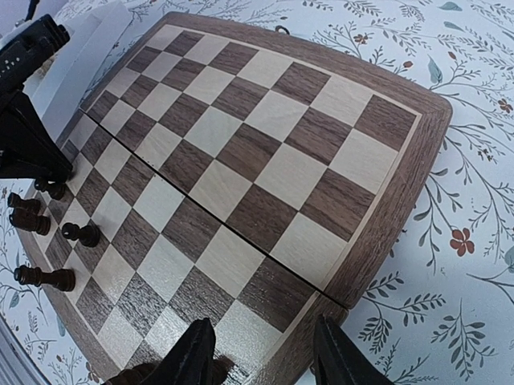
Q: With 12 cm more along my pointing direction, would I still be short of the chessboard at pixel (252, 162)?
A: no
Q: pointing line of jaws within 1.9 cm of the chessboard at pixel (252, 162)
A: no
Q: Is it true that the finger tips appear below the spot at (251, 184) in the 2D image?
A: yes
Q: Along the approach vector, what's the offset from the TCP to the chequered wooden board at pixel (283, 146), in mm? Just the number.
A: 91
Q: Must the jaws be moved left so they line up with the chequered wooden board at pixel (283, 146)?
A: no
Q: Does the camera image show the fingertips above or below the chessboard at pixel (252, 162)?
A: below
